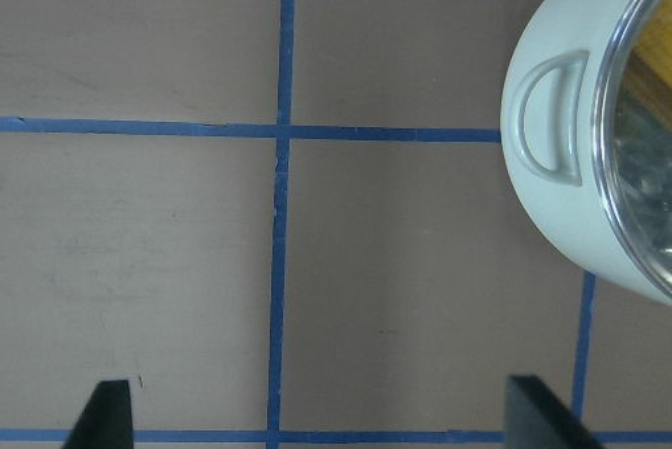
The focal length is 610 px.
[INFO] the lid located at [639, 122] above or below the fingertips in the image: above
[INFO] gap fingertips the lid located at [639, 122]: 14.3 inches
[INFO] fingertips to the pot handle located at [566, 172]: right: 6.1 inches, up: 1.5 inches, forward: 7.3 inches
